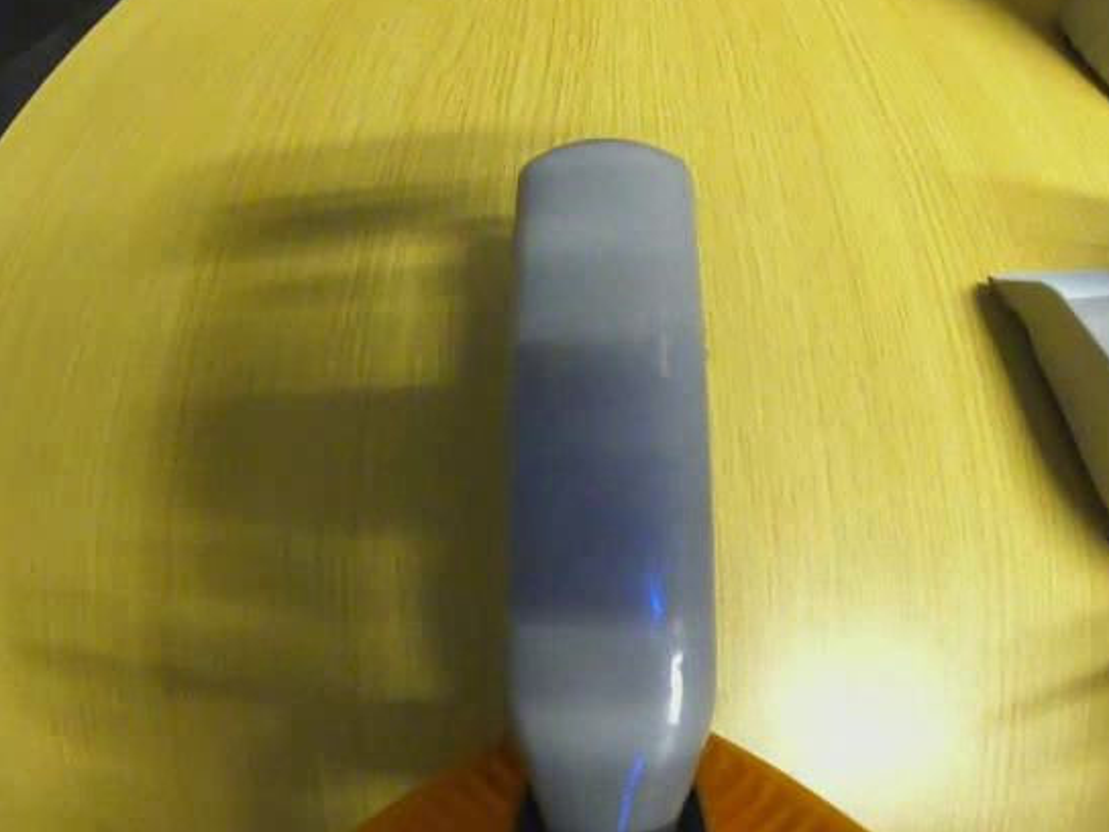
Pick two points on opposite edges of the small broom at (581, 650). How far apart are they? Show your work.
True size: about 3.3 cm
Endpoints: (508, 650), (714, 650)
Size in the image = 714 - 508 = 206 px
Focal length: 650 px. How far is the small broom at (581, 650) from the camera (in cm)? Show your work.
Depth = focal length * true size / size in the image = 650 * 3.3 / 206 = 10.4 cm
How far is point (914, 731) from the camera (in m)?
0.154
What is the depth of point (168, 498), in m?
0.151
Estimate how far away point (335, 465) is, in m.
0.158
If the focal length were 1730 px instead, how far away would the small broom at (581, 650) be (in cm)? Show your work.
Depth = focal length * true size / size in the image = 1730 * 3.3 / 206 = 27.7 cm
